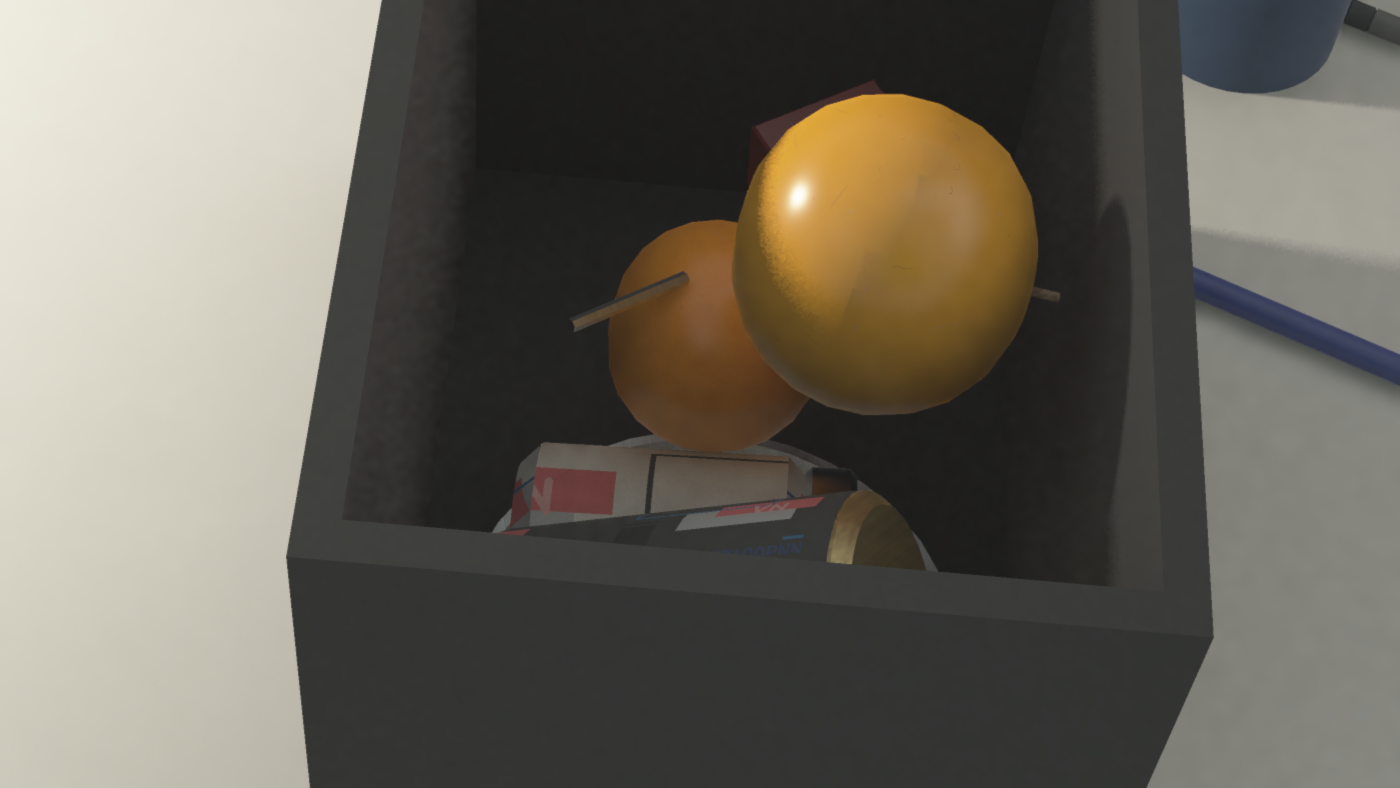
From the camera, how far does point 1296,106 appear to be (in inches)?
38.44

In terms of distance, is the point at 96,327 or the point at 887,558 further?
the point at 96,327

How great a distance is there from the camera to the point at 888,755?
0.643 meters

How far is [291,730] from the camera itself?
2.649 feet

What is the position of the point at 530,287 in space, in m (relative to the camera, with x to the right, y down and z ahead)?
(-0.056, -0.035, 0.903)

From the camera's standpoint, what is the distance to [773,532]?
2.235 ft

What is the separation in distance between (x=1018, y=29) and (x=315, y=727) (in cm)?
34.3

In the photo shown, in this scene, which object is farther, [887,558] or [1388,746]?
[1388,746]

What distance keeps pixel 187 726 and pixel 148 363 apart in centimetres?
13.2

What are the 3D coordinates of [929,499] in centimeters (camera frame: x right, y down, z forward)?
(7.2, 3.3, 86.6)

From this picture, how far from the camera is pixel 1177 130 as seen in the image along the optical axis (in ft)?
2.208

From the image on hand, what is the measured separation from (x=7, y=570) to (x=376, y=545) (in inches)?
11.06

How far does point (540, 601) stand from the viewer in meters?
0.595

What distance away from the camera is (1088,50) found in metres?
0.771

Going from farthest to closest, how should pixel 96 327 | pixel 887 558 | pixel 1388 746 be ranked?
1. pixel 96 327
2. pixel 1388 746
3. pixel 887 558

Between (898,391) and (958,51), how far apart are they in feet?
0.713

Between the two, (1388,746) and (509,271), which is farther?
(509,271)

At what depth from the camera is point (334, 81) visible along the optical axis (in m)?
0.952

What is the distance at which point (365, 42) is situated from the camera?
963 mm

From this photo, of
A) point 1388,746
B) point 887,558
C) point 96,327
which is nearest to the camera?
point 887,558

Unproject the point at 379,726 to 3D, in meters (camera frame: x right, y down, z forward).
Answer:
(-0.076, 0.078, 0.647)

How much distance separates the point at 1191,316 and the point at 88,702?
0.356 m

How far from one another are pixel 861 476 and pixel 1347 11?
27.7cm
